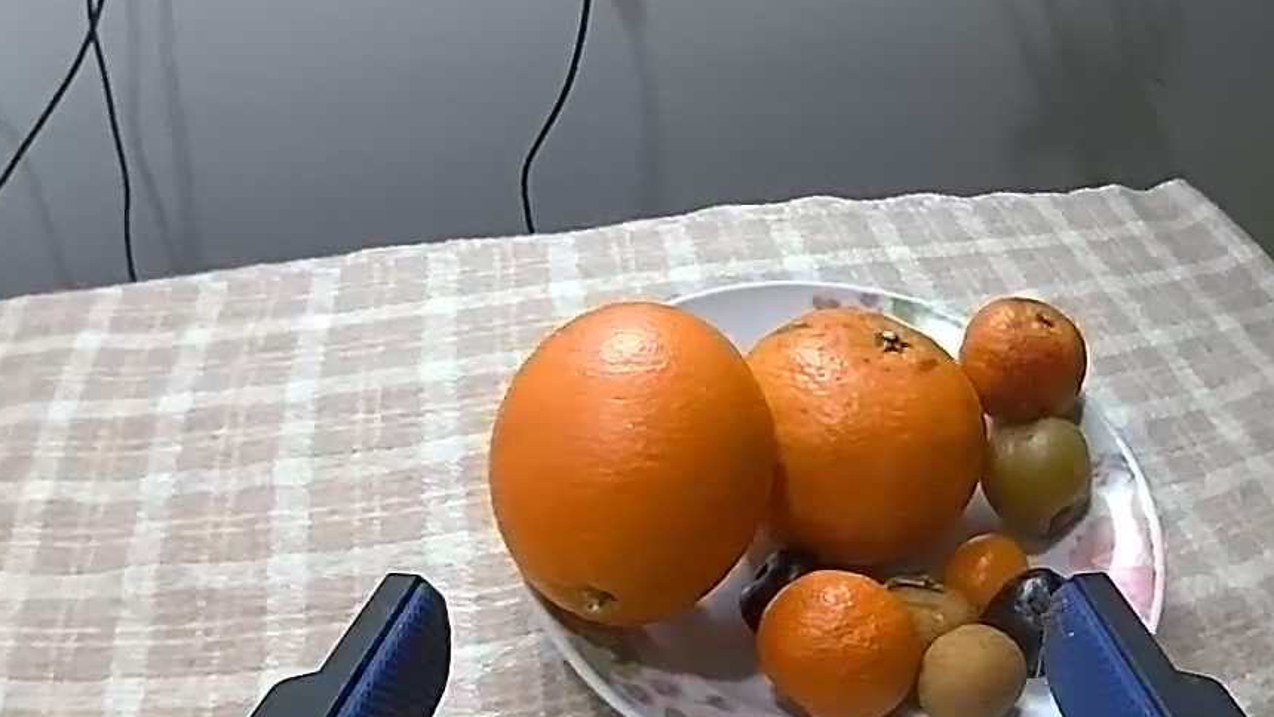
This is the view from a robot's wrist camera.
The estimated distance from the big orange located at column 629, row 469 to the fruit plate located at column 687, row 685 is 5.9 centimeters.
The big orange located at column 629, row 469 is approximately 6.6 centimeters in width.
The big orange located at column 629, row 469 appears at a camera distance of 17.6 centimeters.
